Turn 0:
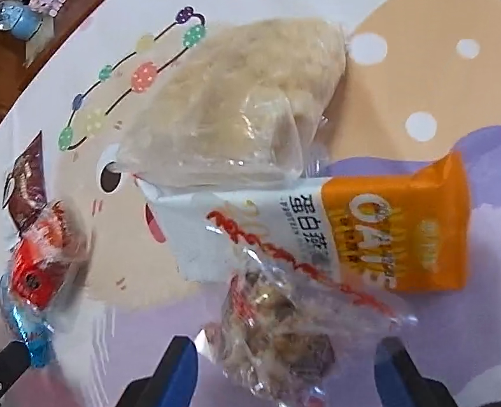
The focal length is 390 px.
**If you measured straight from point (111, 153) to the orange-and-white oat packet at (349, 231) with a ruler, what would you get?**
approximately 15.6 centimeters

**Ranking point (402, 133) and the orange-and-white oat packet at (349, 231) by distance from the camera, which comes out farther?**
point (402, 133)

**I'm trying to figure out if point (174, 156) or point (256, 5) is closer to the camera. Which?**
point (174, 156)

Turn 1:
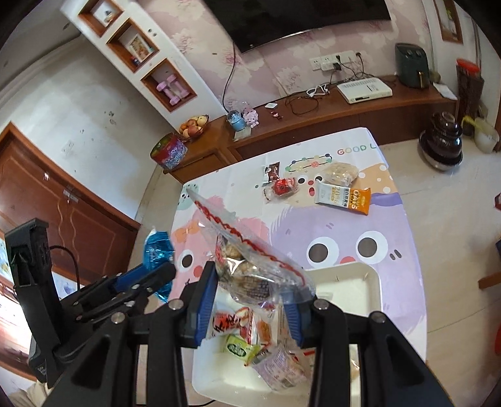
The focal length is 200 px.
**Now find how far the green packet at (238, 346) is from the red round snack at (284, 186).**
approximately 36.7 centimeters

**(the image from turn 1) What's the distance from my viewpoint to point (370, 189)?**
approximately 34.2 centimeters

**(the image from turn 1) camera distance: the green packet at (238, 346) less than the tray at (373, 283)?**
no

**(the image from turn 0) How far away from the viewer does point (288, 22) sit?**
approximately 13.5 centimeters

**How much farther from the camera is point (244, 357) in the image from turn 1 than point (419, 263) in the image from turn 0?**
18.4 centimeters

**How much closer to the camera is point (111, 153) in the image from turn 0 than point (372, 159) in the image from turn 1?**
19.4 centimeters

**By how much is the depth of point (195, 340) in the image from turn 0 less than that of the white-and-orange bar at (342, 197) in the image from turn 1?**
20.2 centimeters

